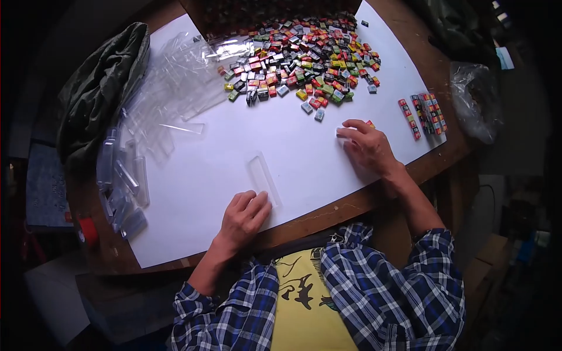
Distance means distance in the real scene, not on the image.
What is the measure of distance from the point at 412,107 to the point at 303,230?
46.5 cm

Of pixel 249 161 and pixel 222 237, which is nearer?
pixel 222 237

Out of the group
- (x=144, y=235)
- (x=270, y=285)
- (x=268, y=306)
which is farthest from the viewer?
(x=144, y=235)

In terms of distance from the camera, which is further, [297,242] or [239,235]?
[297,242]

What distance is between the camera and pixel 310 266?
290 mm

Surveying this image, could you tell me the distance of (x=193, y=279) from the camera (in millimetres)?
317

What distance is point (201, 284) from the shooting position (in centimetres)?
30.8

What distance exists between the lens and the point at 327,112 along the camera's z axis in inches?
15.70

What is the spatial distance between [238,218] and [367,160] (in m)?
0.281

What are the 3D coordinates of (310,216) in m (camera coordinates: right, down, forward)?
(0.065, 0.088, 0.404)

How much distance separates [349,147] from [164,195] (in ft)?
1.529

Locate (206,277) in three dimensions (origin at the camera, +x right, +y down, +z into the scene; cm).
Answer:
(-16.0, 21.0, 31.5)

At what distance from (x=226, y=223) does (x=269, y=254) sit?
0.414 ft

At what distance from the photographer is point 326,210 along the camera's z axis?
40.4 cm

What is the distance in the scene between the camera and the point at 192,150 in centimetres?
39.1

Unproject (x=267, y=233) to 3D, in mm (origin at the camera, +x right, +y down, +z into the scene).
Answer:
(-36, 129, 410)

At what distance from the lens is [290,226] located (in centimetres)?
40.2

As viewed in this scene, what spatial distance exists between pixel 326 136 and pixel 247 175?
199 millimetres

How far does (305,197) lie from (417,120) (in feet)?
1.323

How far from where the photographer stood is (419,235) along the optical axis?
0.290m

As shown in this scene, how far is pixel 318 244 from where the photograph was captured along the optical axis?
369mm

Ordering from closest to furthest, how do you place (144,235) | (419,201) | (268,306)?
(268,306)
(419,201)
(144,235)

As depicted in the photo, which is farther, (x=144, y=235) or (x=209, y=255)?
(x=144, y=235)
